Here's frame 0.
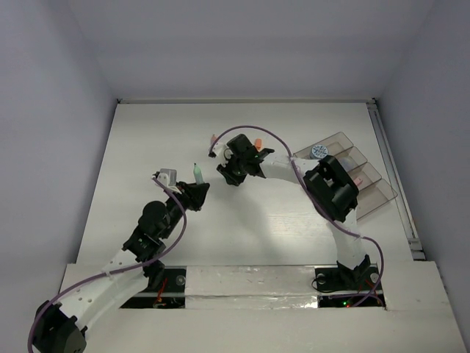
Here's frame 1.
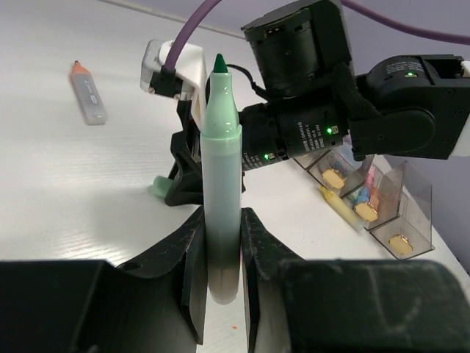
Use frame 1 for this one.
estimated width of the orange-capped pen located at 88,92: 2.5 cm
